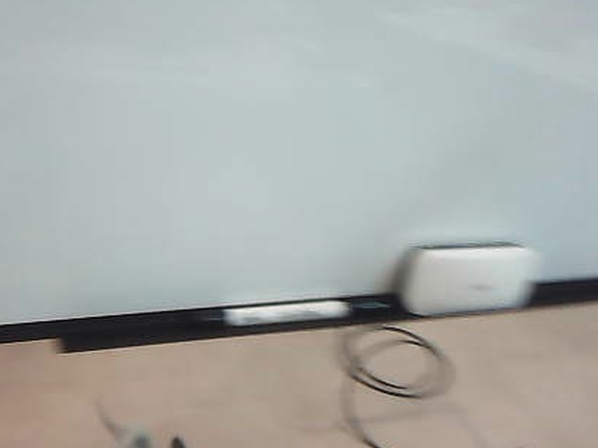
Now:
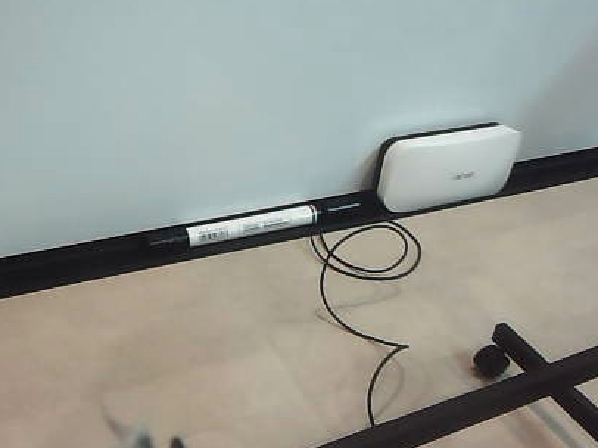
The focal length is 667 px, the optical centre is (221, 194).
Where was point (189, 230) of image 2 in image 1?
[231, 312]
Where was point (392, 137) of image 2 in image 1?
[417, 246]
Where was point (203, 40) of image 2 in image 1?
[260, 149]
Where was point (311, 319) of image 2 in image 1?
[333, 428]
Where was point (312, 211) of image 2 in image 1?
[341, 306]
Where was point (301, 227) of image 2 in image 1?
[331, 320]
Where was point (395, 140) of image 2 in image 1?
[420, 249]
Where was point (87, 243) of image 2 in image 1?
[142, 314]
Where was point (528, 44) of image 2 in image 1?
[544, 176]
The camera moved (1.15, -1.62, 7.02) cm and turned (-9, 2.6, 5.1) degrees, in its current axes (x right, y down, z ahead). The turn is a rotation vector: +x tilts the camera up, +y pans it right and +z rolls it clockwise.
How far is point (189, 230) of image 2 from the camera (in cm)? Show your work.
Same point in image 1: (231, 312)
Lens distortion: small
Without the rotation = (231, 312) rotated by (9, -2.6, -5.1) degrees = (206, 206)
Disparity in y = 206 - 230 = -24 px
Pixels from centre = 206 - 194 = 12 px
Depth = (focal length * move down - pixels from centre * move ahead) / disparity = (667 * (-1.62) - 12 * 7.02) / (-24) = (-1080.54 - 84.24) / (-24) = -1164.78 / (-24) = 48.5 cm
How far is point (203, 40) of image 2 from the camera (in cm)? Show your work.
Same point in image 1: (260, 149)
Lens distortion: small
Without the rotation = (260, 149) rotated by (9, -2.6, -5.1) degrees = (221, 40)
Disparity in x = 221 - 203 = 18 px
Pixels from centre = 221 - 221 = 0 px
Depth = (focal length * move right - pixels from centre * move ahead) / disparity = (667 * 1.15 - 0 * 7.02) / 18 = (767.05 - 0) / 18 = 767.05 / 18 = 42.6 cm
